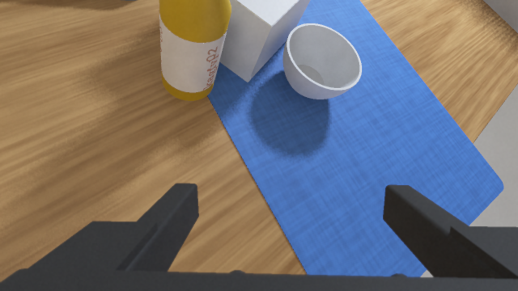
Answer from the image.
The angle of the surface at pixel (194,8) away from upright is 25°.
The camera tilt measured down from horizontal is 61°.
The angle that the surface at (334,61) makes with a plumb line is 27°.
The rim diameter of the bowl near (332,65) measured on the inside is 82 millimeters.
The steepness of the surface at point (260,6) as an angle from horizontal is 0°.
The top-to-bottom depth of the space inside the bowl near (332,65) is 43 millimeters.
